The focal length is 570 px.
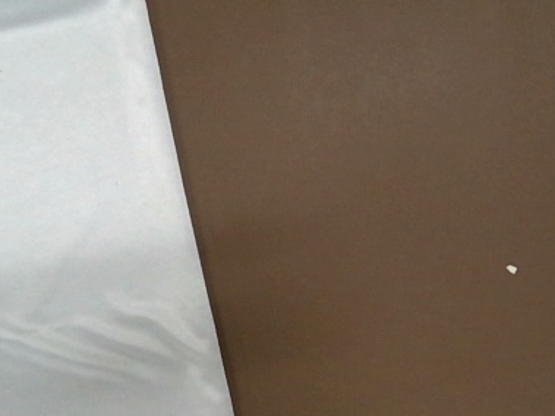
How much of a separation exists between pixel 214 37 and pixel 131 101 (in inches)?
3.88

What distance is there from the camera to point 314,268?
555mm

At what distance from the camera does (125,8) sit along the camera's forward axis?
0.53m

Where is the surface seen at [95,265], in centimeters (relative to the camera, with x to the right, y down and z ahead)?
(-17.7, 5.7, 55.9)

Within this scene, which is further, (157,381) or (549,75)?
(157,381)

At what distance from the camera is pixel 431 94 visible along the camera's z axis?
53.6 centimetres

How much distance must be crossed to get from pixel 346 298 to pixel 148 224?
0.676 feet

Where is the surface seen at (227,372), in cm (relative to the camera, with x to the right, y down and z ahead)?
(-5.0, 16.7, 56.8)

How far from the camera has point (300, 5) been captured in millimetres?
532

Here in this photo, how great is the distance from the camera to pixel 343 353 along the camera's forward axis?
1.845ft

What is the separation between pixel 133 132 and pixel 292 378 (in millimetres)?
287

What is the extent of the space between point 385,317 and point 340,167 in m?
0.15

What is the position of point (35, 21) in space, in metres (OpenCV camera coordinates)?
(-0.222, -0.171, 0.538)

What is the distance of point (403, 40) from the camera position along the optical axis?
532mm

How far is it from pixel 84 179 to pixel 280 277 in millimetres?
211

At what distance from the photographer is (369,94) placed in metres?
0.54

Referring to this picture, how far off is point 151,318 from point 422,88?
0.34 meters

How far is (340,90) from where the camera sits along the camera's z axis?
538 millimetres

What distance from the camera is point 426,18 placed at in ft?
1.74

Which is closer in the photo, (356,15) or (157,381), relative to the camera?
(356,15)
